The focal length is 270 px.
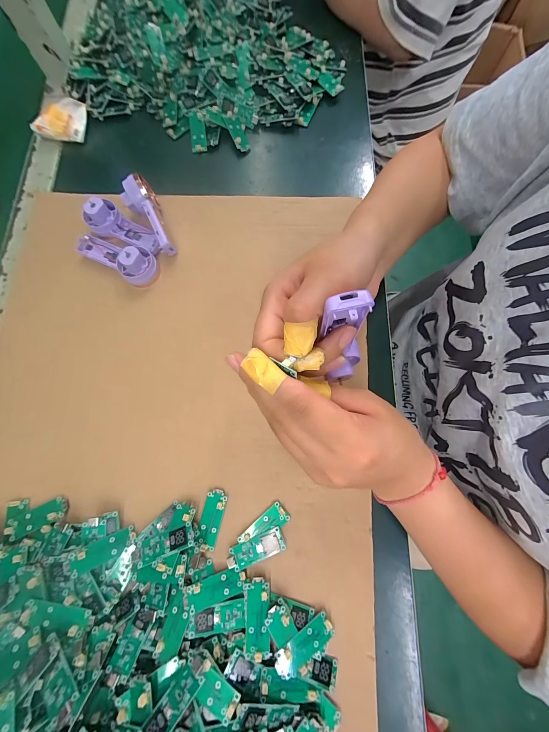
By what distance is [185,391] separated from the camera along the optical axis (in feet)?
0.898

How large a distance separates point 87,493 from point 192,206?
1.080ft

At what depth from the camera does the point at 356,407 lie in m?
0.163

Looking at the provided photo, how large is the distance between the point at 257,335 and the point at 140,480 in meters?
0.199

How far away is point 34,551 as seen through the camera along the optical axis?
23.5 centimetres

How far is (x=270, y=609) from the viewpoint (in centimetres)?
21.9

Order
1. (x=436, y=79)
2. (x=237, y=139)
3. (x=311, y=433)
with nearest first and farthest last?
(x=311, y=433), (x=237, y=139), (x=436, y=79)

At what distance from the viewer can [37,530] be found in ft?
0.800

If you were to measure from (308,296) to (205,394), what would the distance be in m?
0.168

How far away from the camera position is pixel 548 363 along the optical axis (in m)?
0.157

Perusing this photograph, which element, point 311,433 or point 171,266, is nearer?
point 311,433

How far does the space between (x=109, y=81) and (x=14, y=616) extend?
0.593 m

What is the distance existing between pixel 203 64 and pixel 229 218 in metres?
0.208

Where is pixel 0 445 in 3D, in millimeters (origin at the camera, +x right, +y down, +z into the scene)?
(-272, 79, 269)

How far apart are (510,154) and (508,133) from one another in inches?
0.57

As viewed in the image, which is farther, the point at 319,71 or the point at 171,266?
the point at 319,71

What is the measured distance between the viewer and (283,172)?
0.344 m

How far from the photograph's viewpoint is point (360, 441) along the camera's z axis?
140mm

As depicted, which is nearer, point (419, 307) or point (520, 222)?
point (520, 222)

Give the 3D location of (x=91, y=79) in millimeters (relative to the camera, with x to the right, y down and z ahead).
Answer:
(-245, -384, 364)

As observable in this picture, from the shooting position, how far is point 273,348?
0.162 meters

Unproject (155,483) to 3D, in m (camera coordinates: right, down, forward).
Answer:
(-0.113, 0.112, 0.259)

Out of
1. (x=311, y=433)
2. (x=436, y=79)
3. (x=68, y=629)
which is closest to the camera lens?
(x=311, y=433)
